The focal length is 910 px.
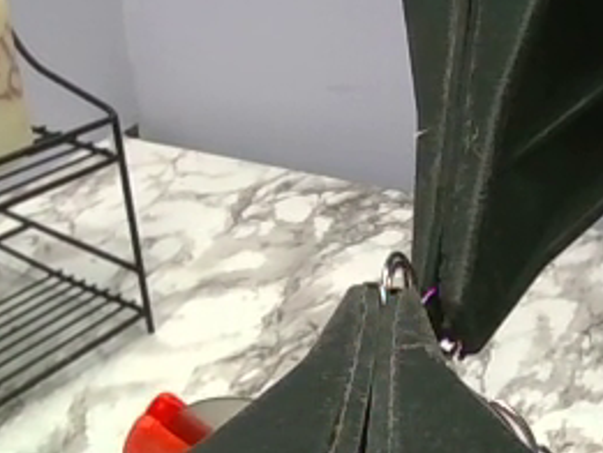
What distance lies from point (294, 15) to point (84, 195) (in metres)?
0.266

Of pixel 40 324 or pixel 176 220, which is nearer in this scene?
pixel 40 324

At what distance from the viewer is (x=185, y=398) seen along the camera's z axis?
60.9cm

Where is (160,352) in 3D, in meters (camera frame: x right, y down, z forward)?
(-0.097, 0.088, 0.656)

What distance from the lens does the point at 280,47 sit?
92.1 cm

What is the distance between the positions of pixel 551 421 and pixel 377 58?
0.428 m

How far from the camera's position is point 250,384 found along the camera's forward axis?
2.022 feet

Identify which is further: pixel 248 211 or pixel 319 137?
pixel 319 137

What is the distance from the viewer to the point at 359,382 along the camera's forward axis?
103 mm

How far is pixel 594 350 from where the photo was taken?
24.46 inches

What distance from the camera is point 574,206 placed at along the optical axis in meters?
0.186

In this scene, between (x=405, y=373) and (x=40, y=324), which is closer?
(x=405, y=373)

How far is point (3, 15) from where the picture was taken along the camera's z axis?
57.2 cm

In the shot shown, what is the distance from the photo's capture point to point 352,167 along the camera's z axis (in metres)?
0.935

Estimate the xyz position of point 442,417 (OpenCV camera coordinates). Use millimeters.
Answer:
(14, 19, 91)

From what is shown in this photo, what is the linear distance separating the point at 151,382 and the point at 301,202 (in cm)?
27.7

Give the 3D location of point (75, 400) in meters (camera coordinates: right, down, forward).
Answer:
(-0.145, 0.113, 0.615)

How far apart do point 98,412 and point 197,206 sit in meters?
0.287

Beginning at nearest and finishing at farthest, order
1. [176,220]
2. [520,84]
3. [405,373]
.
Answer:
[405,373]
[520,84]
[176,220]

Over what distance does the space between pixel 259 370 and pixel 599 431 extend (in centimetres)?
23.0

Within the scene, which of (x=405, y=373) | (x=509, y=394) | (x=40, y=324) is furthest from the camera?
(x=40, y=324)

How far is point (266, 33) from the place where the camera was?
36.34 inches

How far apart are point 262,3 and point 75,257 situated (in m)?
0.316
